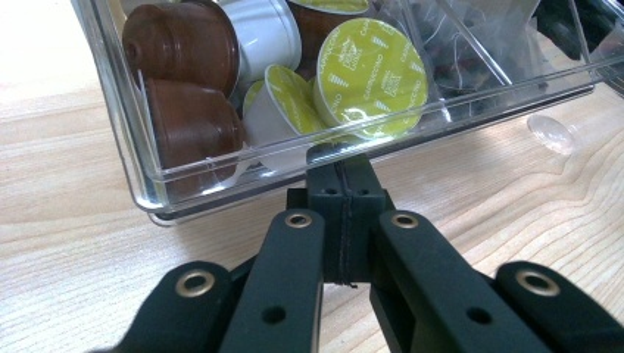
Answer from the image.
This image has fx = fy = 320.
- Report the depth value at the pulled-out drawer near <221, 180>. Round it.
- 0.12 m.
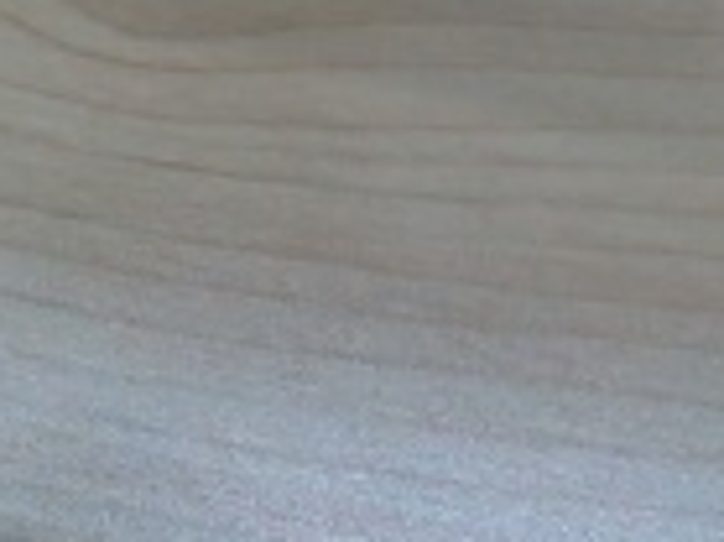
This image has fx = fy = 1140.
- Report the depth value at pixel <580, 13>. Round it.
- 0.13 m.
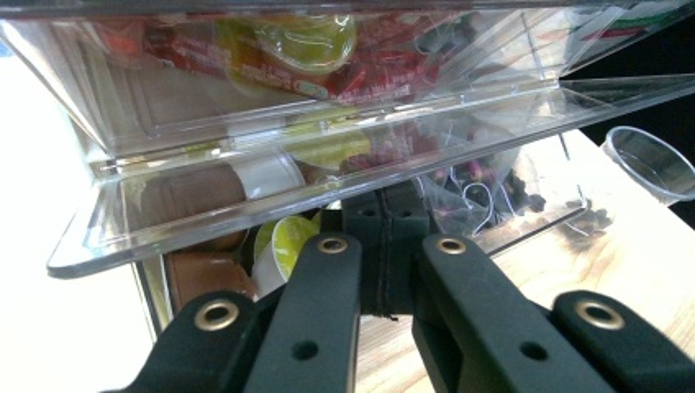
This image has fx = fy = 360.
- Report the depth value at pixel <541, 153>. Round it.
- 0.25 m.
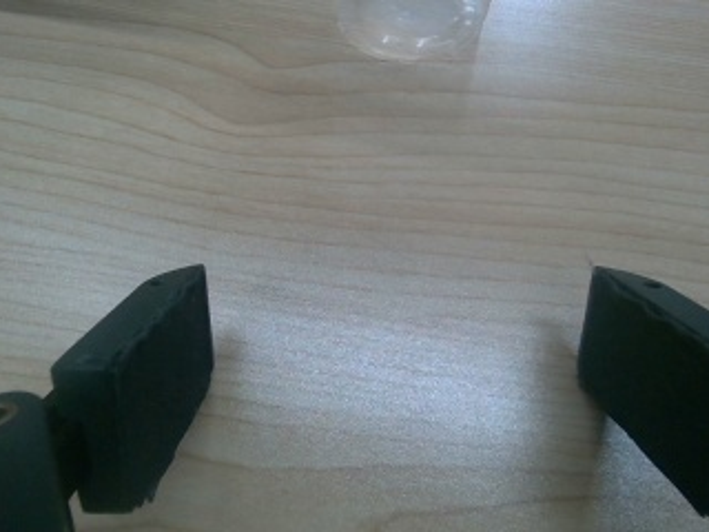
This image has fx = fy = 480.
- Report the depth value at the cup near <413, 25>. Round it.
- 0.16 m.
